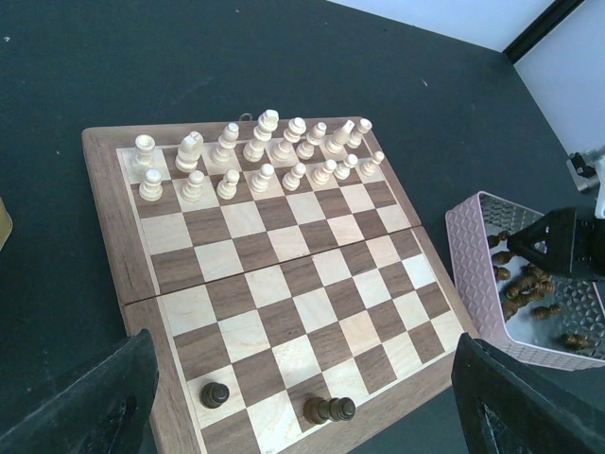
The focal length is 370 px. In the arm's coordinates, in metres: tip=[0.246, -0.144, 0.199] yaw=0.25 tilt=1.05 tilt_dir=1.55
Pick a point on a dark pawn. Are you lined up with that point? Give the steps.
Dark pawn: at (215, 392)
Where the gripper would land if it went straight down: (192, 409)
Offset right in the image: about 0.008 m
Offset up in the image: about 0.007 m
Image right, in the arm's axes = (cos(yaw), sin(yaw)) = (cos(0.25), sin(0.25)) = (0.969, 0.247)
Image up, in the arm's axes = (-sin(yaw), cos(yaw)) = (-0.247, 0.969)
Move = offset right * image right + offset up * image up = 0.008 * (0.969, 0.247) + 0.007 * (-0.247, 0.969) = (0.006, 0.009) m
Target = tip + move = (0.246, -0.144) + (0.006, 0.009) = (0.252, -0.135) m
Length of the move = sqrt(0.006^2 + 0.009^2) = 0.011 m
Lined up (within 0.02 m)? 0.011 < 0.02, so yes
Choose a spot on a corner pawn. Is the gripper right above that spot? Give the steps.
Corner pawn: at (149, 189)
Where the gripper would land if it went straight down: (192, 409)
Offset right in the image: about -0.055 m
Offset up in the image: about 0.140 m
Image right, in the arm's axes = (cos(yaw), sin(yaw)) = (cos(0.25), sin(0.25)) = (0.969, 0.247)
Image up, in the arm's axes = (-sin(yaw), cos(yaw)) = (-0.247, 0.969)
Move = offset right * image right + offset up * image up = -0.055 * (0.969, 0.247) + 0.140 * (-0.247, 0.969) = (-0.088, 0.122) m
Target = tip + move = (0.246, -0.144) + (-0.088, 0.122) = (0.158, -0.022) m
Length of the move = sqrt((-0.088)^2 + 0.122^2) = 0.150 m
Lined up (within 0.02 m)? 0.150 >= 0.02, so no
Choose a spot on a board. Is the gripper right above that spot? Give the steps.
Board: at (280, 295)
Where the gripper would land if it went straight down: (192, 409)
Offset right in the image: about 0.053 m
Offset up in the image: about 0.082 m
Image right, in the arm's axes = (cos(yaw), sin(yaw)) = (cos(0.25), sin(0.25)) = (0.969, 0.247)
Image up, in the arm's axes = (-sin(yaw), cos(yaw)) = (-0.247, 0.969)
Move = offset right * image right + offset up * image up = 0.053 * (0.969, 0.247) + 0.082 * (-0.247, 0.969) = (0.031, 0.093) m
Target = tip + move = (0.246, -0.144) + (0.031, 0.093) = (0.277, -0.051) m
Length of the move = sqrt(0.031^2 + 0.093^2) = 0.098 m
Lined up (within 0.02 m)? 0.098 >= 0.02, so no
